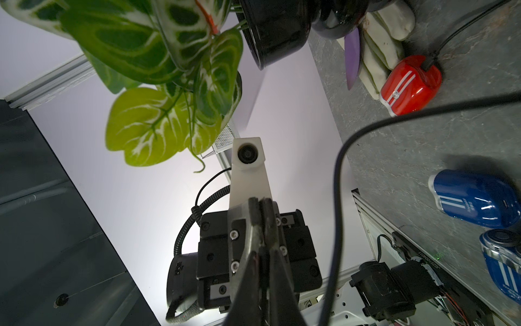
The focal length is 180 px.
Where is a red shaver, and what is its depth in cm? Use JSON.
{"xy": [409, 84], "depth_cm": 20.9}
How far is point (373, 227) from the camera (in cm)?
59.0
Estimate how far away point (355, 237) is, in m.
0.691
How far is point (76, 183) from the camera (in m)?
0.673
